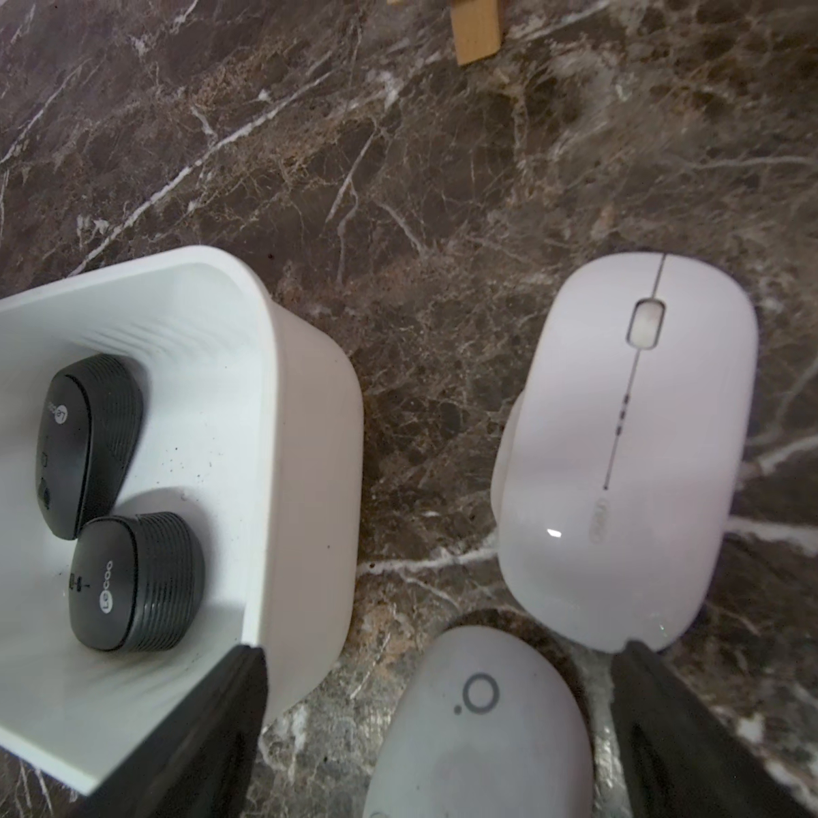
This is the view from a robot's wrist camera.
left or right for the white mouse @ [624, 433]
Hmm, right.

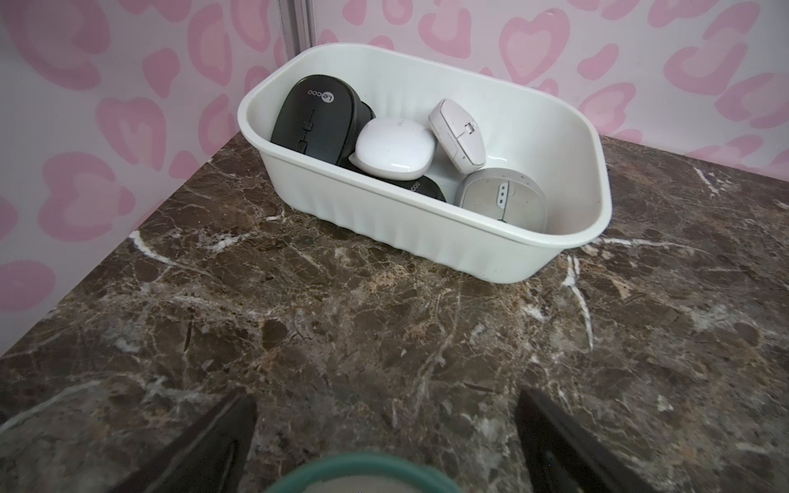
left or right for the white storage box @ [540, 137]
Hmm, right.

